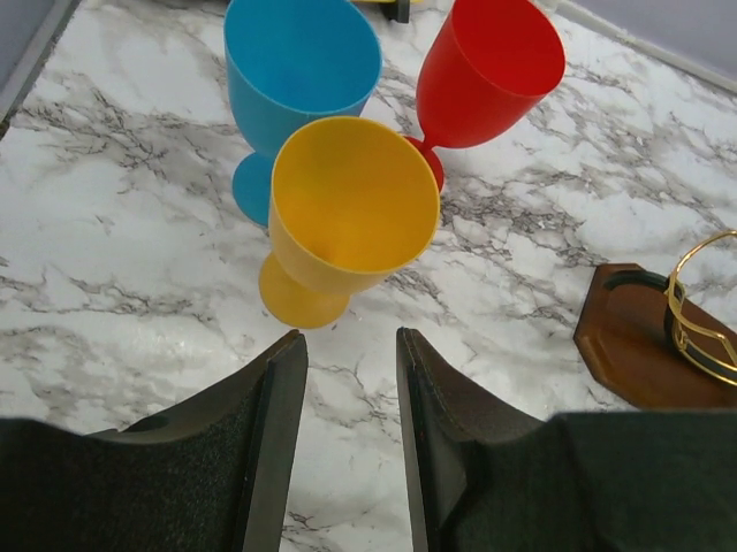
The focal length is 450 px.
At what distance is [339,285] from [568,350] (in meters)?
0.287

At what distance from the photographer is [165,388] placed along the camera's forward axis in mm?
315

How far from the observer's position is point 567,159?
493 mm

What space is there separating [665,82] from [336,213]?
0.552 m

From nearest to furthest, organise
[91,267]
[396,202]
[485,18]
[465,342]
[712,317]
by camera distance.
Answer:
[396,202], [485,18], [91,267], [465,342], [712,317]

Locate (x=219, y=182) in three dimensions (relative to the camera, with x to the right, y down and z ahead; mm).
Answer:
(-126, -82, 369)

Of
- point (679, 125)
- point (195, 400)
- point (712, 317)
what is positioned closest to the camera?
point (195, 400)

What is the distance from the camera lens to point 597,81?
54.7cm

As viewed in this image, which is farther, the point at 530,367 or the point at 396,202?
the point at 530,367

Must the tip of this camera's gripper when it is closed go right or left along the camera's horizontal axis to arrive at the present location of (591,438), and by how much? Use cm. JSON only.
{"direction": "right", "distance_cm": 2.3}

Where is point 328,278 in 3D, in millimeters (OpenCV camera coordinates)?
(-21, -2, 218)

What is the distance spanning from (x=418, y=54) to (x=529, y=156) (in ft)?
0.522

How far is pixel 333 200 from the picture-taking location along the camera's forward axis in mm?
276

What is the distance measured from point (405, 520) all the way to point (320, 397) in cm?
11.2

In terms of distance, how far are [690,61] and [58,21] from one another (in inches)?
29.26

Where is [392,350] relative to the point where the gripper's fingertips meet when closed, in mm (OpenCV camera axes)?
(23, 38, 223)

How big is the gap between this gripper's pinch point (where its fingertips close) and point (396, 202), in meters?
0.124

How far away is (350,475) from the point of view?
335 millimetres

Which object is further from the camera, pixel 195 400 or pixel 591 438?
pixel 195 400

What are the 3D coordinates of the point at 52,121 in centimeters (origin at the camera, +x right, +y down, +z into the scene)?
(-24.7, -12.4, 34.4)

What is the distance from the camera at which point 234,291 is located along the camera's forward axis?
1.143ft

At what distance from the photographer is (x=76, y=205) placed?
332mm

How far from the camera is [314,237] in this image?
0.991 feet

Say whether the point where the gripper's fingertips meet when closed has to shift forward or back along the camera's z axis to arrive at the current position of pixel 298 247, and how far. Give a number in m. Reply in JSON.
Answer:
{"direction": "forward", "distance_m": 0.053}

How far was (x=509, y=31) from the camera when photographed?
11.93 inches

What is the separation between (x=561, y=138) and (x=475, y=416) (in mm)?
501
